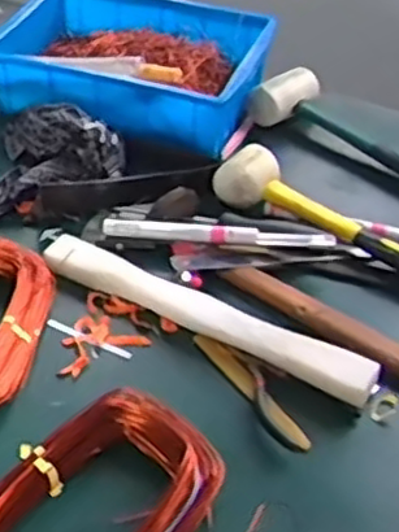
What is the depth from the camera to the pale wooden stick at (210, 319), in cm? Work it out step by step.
Edges: (42, 240), (376, 389)
True span across the view ≈ 30.3 cm
Span in the image = √((376 − 42)² + (389 − 240)²) = 366 px
Focal length ≈ 820 px
Depth = focal length × true span / span in the image = 820 × 30.3 / 366 = 67.9 cm
